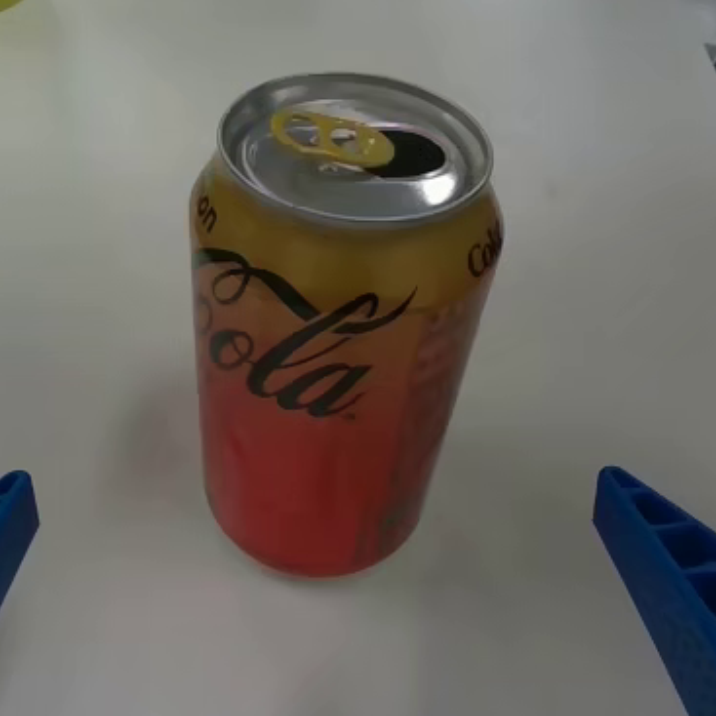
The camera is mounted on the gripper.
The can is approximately 0.063m in width.
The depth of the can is 0.145m.
